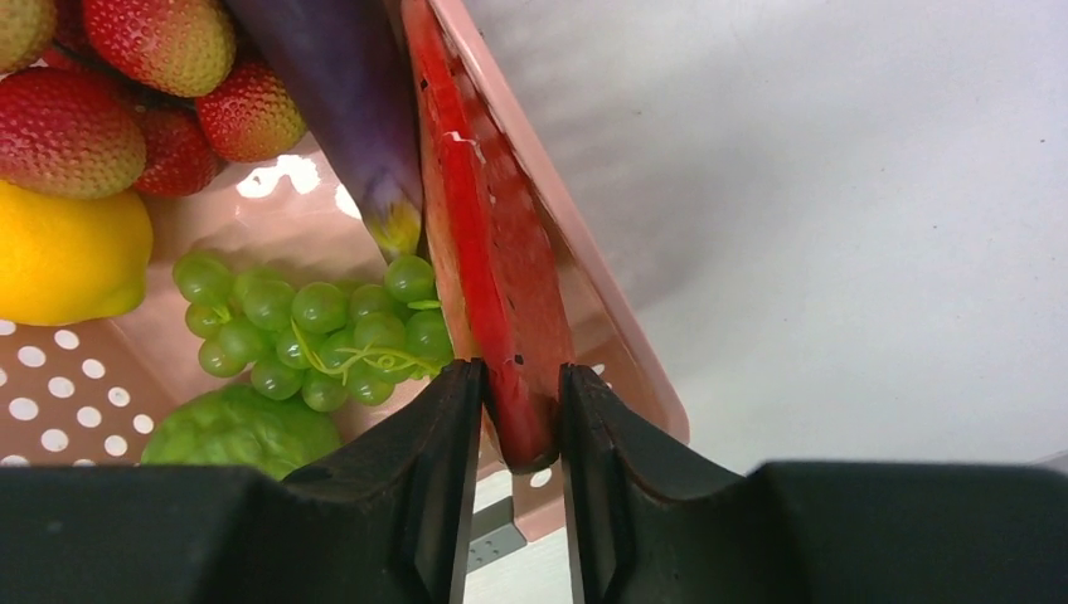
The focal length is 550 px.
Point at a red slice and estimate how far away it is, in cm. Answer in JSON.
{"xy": [491, 251], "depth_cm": 13.1}
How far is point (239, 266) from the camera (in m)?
0.231
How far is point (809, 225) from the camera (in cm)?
23.2
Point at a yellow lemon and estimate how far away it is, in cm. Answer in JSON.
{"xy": [76, 242], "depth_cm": 17.8}
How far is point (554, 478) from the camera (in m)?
0.179
